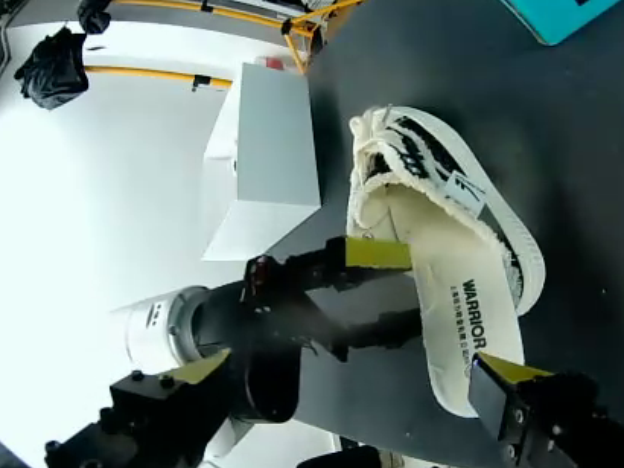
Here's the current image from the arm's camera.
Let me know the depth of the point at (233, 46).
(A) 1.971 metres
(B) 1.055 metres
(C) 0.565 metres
(A) 1.971 metres
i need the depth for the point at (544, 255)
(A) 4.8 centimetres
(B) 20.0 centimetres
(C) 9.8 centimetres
(B) 20.0 centimetres
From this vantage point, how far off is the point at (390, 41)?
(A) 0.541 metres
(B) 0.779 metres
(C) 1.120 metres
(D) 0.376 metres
(D) 0.376 metres
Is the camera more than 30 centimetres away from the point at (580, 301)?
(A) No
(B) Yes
(A) No
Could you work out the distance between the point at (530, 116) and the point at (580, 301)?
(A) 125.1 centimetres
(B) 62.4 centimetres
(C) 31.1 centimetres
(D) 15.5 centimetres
(D) 15.5 centimetres
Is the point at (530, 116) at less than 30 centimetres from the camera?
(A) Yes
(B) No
(A) Yes
